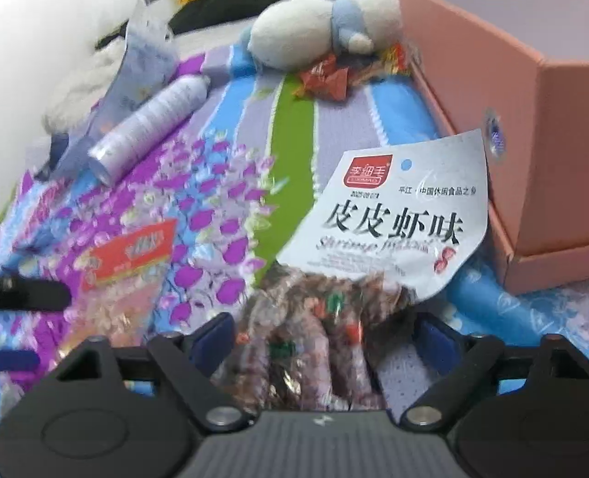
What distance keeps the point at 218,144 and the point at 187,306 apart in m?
0.22

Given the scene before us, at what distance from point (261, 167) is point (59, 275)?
0.754 ft

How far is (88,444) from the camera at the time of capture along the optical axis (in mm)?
44

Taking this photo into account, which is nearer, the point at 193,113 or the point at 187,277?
the point at 187,277

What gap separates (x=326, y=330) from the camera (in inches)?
5.26

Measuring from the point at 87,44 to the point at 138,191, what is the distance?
179.9 cm

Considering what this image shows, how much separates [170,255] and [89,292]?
0.09m

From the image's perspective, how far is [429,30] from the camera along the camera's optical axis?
0.657 ft

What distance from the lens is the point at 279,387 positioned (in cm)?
12.3

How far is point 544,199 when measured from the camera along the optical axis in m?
0.10

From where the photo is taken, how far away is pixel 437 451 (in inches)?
1.75

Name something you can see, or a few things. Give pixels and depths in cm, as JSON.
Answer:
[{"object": "silver shrimp snack packet", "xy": [393, 223], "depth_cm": 18.6}, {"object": "pink box", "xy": [563, 136], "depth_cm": 8.4}]

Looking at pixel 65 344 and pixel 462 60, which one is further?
pixel 65 344

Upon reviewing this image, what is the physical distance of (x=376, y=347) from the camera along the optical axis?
0.472 feet

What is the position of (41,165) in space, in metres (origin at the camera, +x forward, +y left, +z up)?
(0.382, 0.365, 0.102)

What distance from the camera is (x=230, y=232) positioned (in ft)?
0.81

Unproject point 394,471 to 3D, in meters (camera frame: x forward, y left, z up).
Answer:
(0.042, -0.014, -0.036)

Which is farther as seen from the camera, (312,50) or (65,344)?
(312,50)
